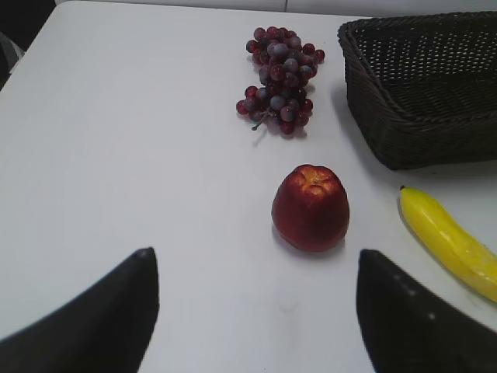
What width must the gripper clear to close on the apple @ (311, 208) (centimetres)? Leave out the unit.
7.2
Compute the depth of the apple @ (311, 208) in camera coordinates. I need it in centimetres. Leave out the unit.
33.3
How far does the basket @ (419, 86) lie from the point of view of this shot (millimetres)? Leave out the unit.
543
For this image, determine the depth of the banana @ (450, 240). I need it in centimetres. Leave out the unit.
36.1
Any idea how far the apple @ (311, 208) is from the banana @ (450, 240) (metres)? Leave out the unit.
0.142
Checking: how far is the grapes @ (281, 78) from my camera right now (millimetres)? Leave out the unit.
467
